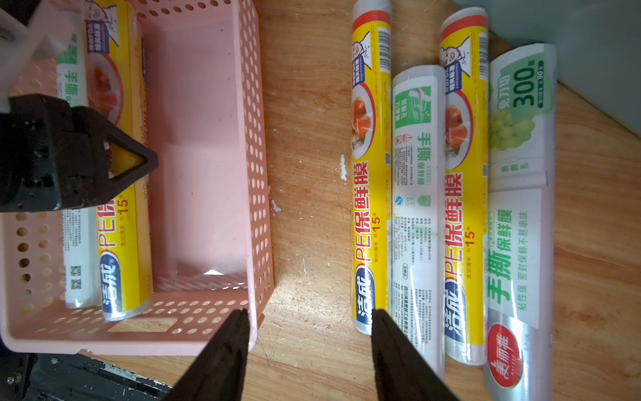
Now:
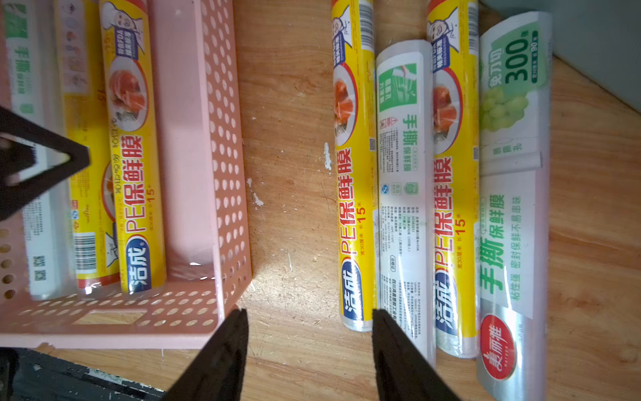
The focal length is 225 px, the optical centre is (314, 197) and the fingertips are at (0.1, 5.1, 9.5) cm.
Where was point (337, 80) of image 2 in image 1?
[356, 98]
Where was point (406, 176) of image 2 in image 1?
[419, 189]
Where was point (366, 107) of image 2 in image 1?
[383, 123]
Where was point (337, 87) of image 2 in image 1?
[356, 105]
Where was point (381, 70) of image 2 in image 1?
[397, 91]
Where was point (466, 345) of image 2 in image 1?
[474, 352]
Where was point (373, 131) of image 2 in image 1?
[388, 146]
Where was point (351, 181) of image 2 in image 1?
[367, 192]
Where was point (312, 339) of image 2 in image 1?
[323, 343]
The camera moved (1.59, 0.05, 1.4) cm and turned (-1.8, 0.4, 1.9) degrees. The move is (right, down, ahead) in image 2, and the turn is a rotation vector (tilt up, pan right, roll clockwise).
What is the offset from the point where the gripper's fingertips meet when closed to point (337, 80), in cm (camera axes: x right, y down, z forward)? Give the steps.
Same point in image 1: (356, 98)
Lens distortion: small
With the camera's turn undone = (356, 98) rotated by (1.8, -0.4, -1.9) degrees = (352, 88)
Parallax in x = 352 − 337 = 15 px
Pixels from centre = 352 − 314 = 38 px
Depth = (focal length × move right − pixels from centre × move ahead) / parallax = (225 × 1.59 − 38 × 1.4) / 15 = (357.75 − 53.2) / 15 = 304.55 / 15 = 20.3 cm
Right of the camera ≈ 2.1 cm
Down from the camera ≈ -9.8 cm
From the fingertips = (right, down, depth) − fingertips = (2.1, -9.8, 20.3) − (0.1, 5.1, 9.5) = (2.0, -14.9, 10.8) cm
Between the fingers? no
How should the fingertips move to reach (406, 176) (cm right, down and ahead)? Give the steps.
Same point in image 1: (419, 189)
Lens distortion: small
With the camera's turn undone = (419, 189) rotated by (1.8, -0.4, -1.9) degrees = (417, 179)
Parallax in x = 417 − 406 = 11 px
Pixels from centre = 417 − 314 = 103 px
Depth = (focal length × move right − pixels from centre × move ahead) / parallax = (225 × 1.59 − 103 × 1.4) / 11 = (357.75 − 144.2) / 11 = 213.55 / 11 = 19.4 cm
Right of the camera ≈ 8.0 cm
Down from the camera ≈ -1.6 cm
From the fingertips = (right, down, depth) − fingertips = (8.0, -1.6, 19.4) − (0.1, 5.1, 9.5) = (7.9, -6.7, 9.9) cm
Between the fingers? no
